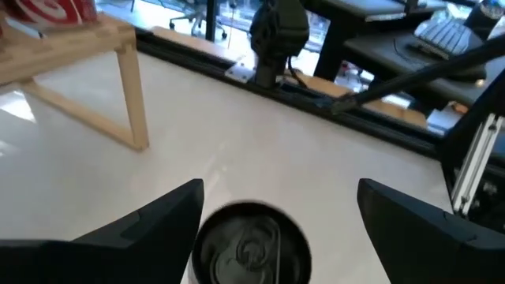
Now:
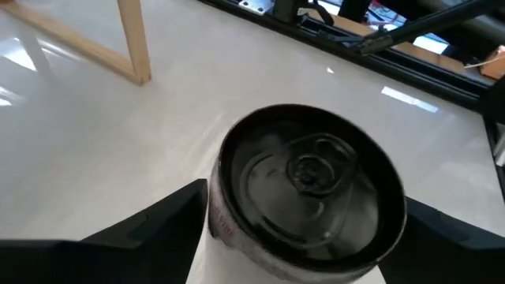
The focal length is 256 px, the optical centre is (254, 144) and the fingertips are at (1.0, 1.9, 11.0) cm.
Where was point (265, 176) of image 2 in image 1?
[225, 263]
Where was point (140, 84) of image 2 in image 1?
[139, 151]
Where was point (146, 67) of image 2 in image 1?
[144, 136]
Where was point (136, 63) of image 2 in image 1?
[136, 133]
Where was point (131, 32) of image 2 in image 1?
[132, 106]
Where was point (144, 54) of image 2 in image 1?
[143, 125]
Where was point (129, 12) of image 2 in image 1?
[130, 87]
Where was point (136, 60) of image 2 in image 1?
[135, 130]
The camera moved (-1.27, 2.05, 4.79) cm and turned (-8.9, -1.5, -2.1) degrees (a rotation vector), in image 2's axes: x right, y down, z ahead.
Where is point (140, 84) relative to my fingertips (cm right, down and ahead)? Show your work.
In image 1: (139, 151)
Lens distortion: small
Corrected for the turn = (139, 151) rotated by (8.9, 1.5, 2.1) degrees = (147, 107)
Disparity in y = 107 - 84 = 23 px
Pixels from centre = 107 - 144 = -37 px
Depth = (focal length × move down - pixels from centre × move ahead) / disparity = (256 × 2.05 - (-37) × 4.79) / 23 = (524.8 - (-177.23)) / 23 = 702.03 / 23 = 30.5 cm
Right of the camera = (x - centre x) × depth / focal length = (140 - 254) × 30.5 / 256 = -13.6 cm
Down from the camera = (y - centre y) × depth / focal length = (84 - 144) × 30.5 / 256 = -7.1 cm
From the fingertips = (right, down, depth) - fingertips = (-13.6, -7.1, 30.5) - (1.0, 1.9, 11.0) = (-14.6, -9.0, 19.5) cm
Would the fingertips close on that exact spot? no
